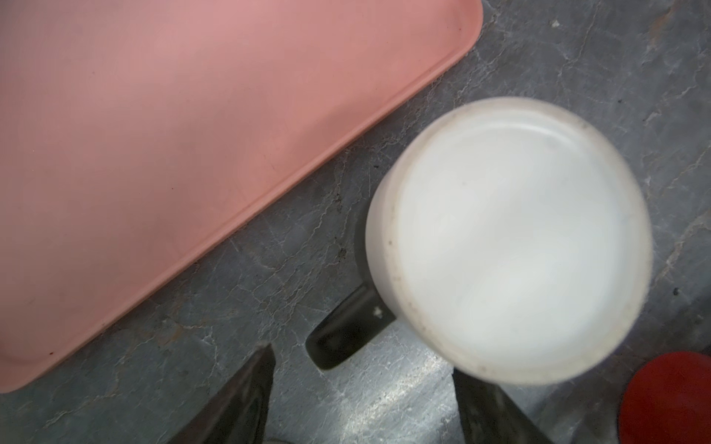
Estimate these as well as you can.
The remaining forward travel before the fingers are even with the flat pink plastic tray at [193, 134] is 11.1 centimeters.
With respect to the fingers, the flat pink plastic tray at [193, 134] is located on the left.
The lateral and vertical move bringing the gripper in line with the two-tone ceramic mug at [507, 242] is 3.8 centimeters to the right and 5.4 centimeters up.
